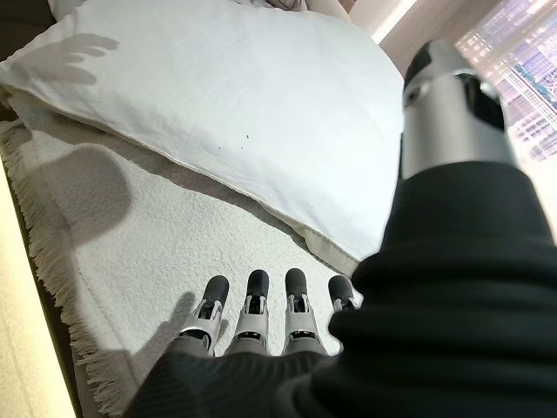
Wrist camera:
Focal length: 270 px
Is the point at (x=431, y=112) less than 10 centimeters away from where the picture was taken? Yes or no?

Yes

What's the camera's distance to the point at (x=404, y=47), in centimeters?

271.4 centimeters

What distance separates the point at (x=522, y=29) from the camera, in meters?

2.178 meters

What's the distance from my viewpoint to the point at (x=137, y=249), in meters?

0.331 meters

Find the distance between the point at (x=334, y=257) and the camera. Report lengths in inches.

14.1 inches

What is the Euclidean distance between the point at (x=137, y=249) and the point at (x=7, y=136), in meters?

0.300 meters

